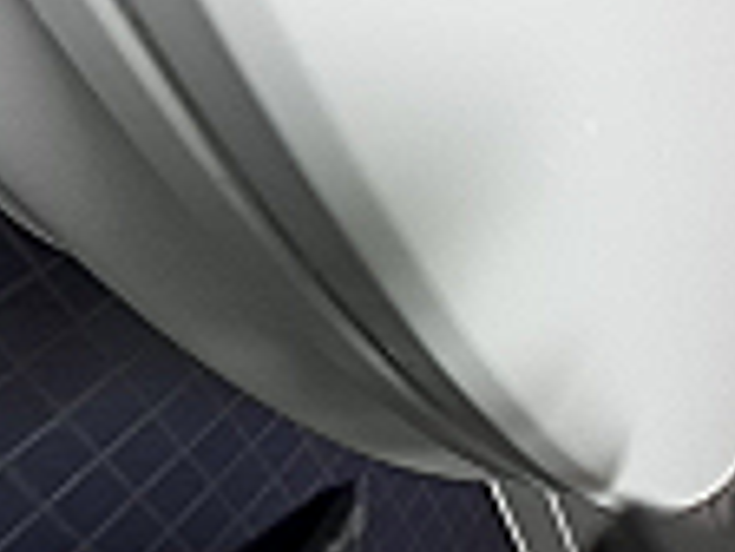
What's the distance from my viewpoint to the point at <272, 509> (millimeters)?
Somewhere near 650 millimeters.

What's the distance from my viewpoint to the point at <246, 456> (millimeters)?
Somewhere near 628 millimeters.

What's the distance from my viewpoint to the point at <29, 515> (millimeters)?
Somewhere near 493 millimeters.

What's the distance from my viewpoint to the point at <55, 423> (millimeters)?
Somewhere near 504 millimeters.

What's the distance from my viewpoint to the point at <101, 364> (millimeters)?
Somewhere near 526 millimeters.

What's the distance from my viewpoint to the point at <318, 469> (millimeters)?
Somewhere near 695 millimeters.

